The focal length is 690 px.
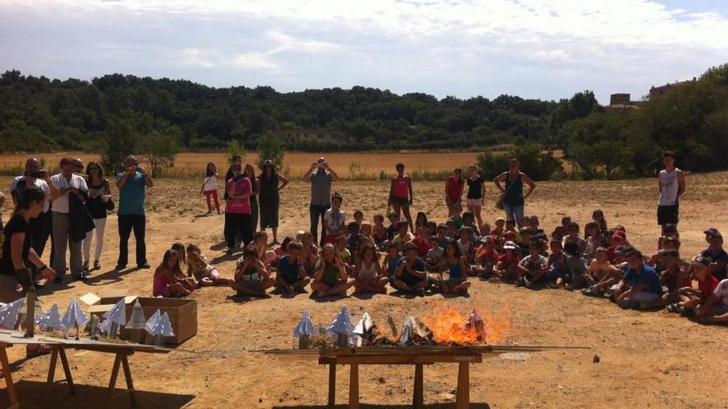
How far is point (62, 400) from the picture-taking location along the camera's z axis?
6.58 meters

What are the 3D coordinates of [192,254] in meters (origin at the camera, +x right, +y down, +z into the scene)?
(-2.85, 0.84, 11.52)

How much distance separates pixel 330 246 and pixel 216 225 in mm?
8222

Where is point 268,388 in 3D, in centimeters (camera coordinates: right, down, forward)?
(-94, 181, 681)

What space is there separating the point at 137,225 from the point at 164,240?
3.72m

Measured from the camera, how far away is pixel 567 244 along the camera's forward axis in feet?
38.0

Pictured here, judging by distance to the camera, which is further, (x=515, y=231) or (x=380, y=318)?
(x=515, y=231)

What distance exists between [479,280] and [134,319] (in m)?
6.72

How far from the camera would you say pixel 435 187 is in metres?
31.1

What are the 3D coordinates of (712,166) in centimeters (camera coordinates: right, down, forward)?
(2090, -228, 4162)

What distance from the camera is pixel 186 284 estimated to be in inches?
425

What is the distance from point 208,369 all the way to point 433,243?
5.96 meters

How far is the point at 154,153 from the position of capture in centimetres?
4094

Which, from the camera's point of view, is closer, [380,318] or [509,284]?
[380,318]

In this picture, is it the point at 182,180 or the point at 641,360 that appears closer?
the point at 641,360

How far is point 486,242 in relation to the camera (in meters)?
12.5

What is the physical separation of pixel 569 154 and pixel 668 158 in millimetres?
49499

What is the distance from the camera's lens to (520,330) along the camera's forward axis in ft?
28.9

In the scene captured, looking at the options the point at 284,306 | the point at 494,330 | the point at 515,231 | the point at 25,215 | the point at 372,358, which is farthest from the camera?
the point at 515,231

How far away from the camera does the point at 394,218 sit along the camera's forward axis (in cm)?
1407

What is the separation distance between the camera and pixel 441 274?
11156mm

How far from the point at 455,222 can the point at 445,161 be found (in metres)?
52.6

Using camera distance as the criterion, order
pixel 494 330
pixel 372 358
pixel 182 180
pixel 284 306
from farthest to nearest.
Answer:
1. pixel 182 180
2. pixel 284 306
3. pixel 494 330
4. pixel 372 358
